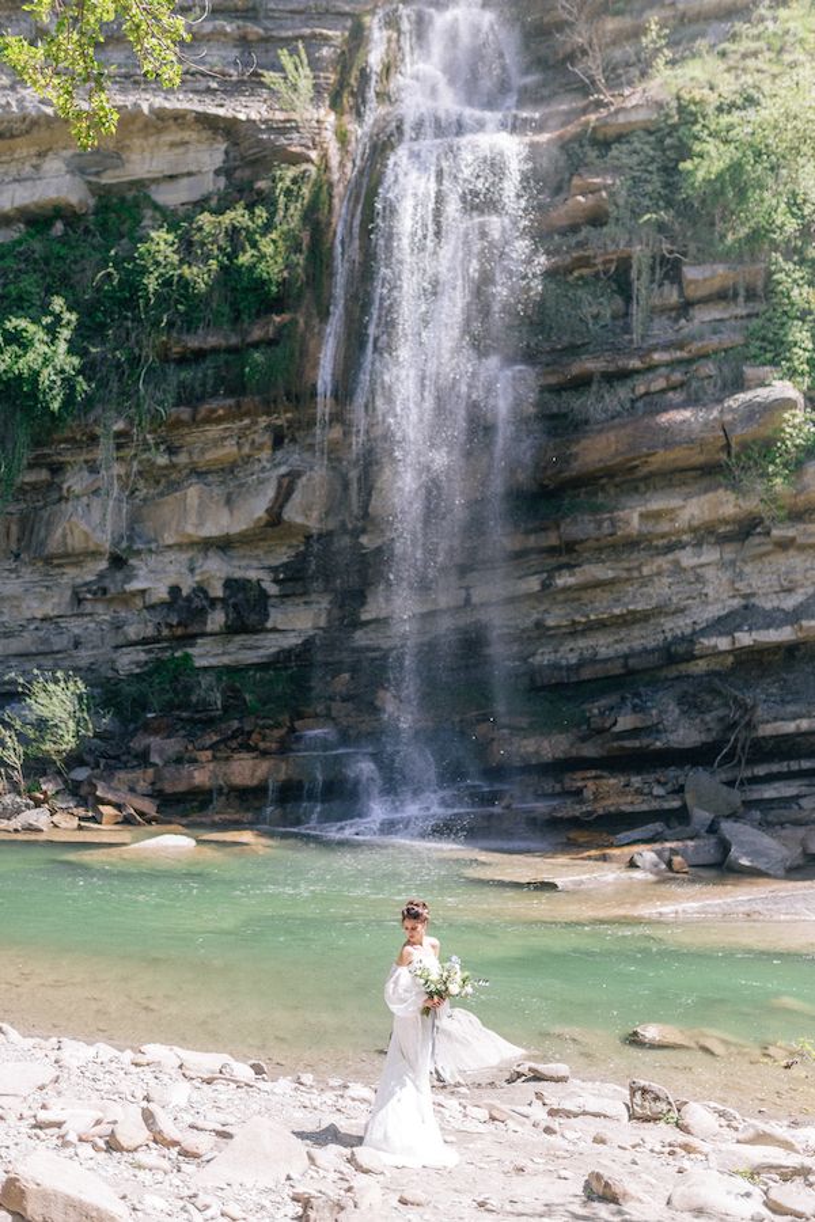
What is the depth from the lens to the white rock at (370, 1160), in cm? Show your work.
Opposite edges: (349, 1161), (382, 1161)
Physical size across the view ≈ 15.2 cm
Size in pixels = 382 - 349 = 33 px
Focal length ≈ 1150 px
Distance = focal length · physical size / size in pixels = 1150 · 15.2 / 33 = 529.7 cm
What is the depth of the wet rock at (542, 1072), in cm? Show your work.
Opposite edges: (512, 1072), (570, 1073)
Physical size across the view ≈ 35.3 cm
Size in pixels = √((570 - 512)² + (1073 - 1072)²) = 58 px
Distance = focal length · physical size / size in pixels = 1150 · 35.3 / 58 = 699.9 cm
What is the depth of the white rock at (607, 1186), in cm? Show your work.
Opposite edges: (582, 1186), (633, 1195)
Physical size across the view ≈ 21.6 cm
Size in pixels = √((633 - 582)² + (1195 - 1186)²) = 52 px
Distance = focal length · physical size / size in pixels = 1150 · 21.6 / 52 = 477.7 cm
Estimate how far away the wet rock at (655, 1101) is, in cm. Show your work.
Opposite edges: (628, 1110), (677, 1110)
Physical size across the view ≈ 26.7 cm
Size in pixels = 677 - 628 = 49 px
Distance = focal length · physical size / size in pixels = 1150 · 26.7 / 49 = 626.6 cm
